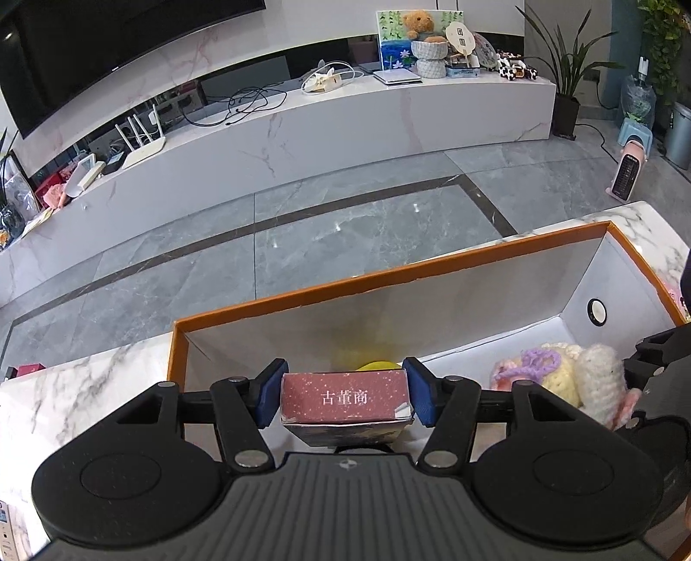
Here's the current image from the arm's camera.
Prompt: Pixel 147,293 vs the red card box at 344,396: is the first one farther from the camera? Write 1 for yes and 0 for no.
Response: 1

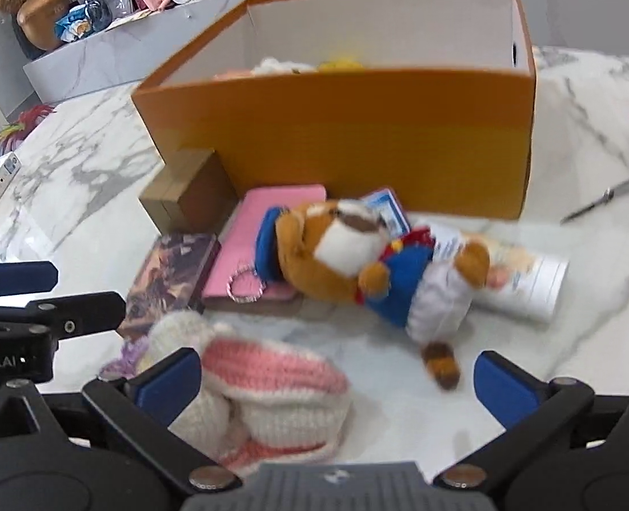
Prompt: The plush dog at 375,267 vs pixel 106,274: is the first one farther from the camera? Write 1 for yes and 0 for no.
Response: 0

